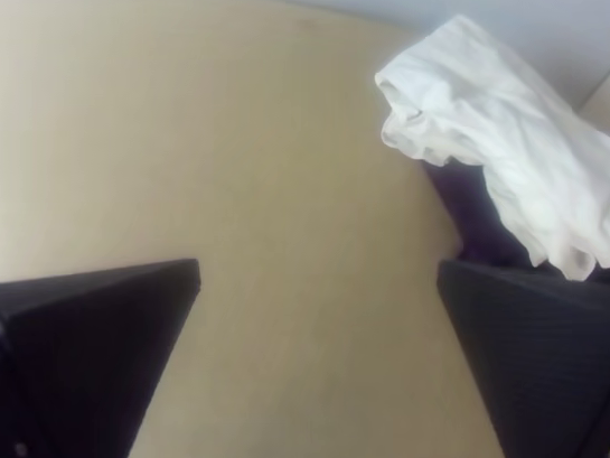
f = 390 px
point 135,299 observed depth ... 3.1 inches.
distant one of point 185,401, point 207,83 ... Point 207,83.
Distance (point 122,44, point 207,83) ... 5.5 inches.
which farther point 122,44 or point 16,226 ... Point 122,44.
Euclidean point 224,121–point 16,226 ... 9.8 inches.
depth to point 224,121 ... 15.0 inches.
